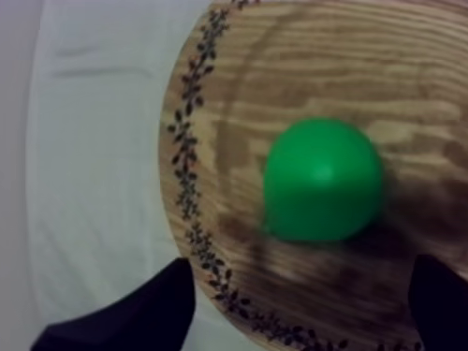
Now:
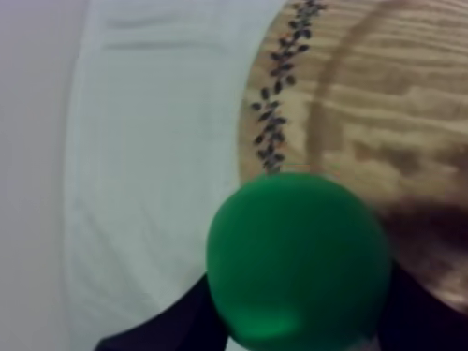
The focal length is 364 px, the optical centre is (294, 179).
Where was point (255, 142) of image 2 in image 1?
[173, 162]
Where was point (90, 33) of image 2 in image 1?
[37, 63]
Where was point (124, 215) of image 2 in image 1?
[78, 231]
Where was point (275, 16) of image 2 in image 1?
[186, 40]
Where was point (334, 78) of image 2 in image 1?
[237, 95]
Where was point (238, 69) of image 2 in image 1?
[157, 92]
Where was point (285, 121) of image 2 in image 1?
[197, 141]
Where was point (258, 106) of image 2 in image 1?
[173, 128]
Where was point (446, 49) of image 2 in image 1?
[341, 57]
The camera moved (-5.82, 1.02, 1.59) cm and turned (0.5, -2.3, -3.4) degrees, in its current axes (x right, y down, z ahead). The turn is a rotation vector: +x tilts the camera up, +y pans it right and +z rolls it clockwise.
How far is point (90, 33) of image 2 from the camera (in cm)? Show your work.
Match in image 1: (37, 63)
Lens distortion: too large to triangulate
Estimated depth ≈ 33.7 cm
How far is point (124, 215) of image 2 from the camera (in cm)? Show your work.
Match in image 1: (78, 231)
Lens distortion: too large to triangulate
Estimated depth ≈ 35.5 cm
